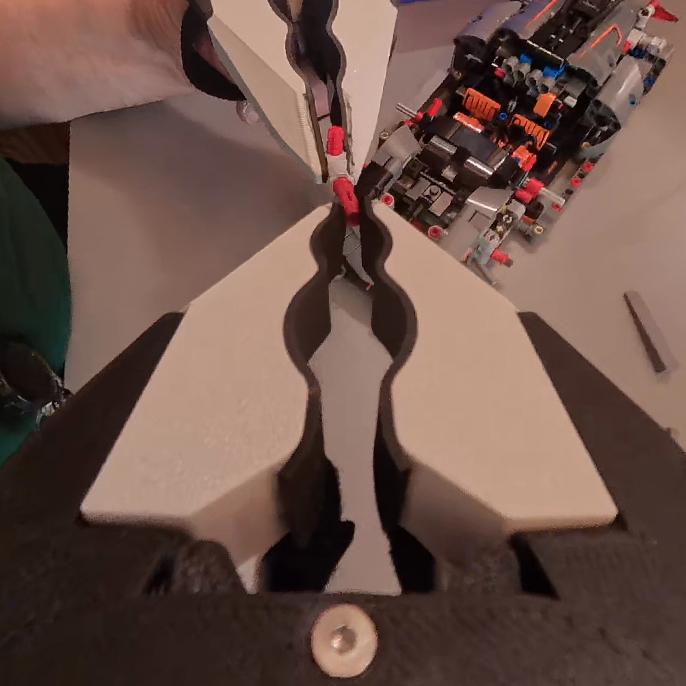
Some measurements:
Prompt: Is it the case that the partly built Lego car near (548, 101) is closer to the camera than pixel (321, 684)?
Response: No

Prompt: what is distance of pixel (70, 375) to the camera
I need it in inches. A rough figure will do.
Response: 12 inches

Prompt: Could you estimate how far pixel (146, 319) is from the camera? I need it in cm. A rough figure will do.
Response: 31 centimetres

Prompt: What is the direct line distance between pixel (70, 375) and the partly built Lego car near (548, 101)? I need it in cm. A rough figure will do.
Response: 30 centimetres

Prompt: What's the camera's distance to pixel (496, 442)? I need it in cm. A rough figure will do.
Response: 7 centimetres

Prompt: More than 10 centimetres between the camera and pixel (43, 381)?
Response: Yes

